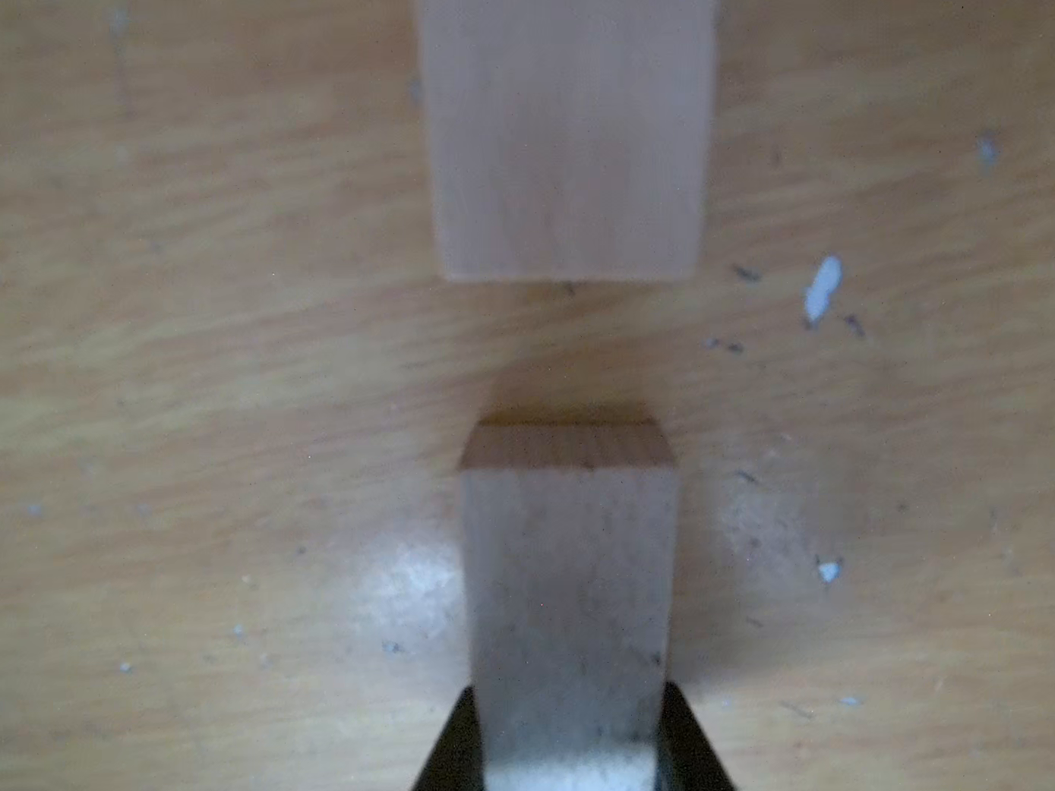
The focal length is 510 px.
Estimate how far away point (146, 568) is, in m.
0.087
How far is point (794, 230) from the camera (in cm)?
6.8
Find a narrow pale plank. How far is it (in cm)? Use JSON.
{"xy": [584, 580], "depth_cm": 6.9}
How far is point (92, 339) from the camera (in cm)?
7.4
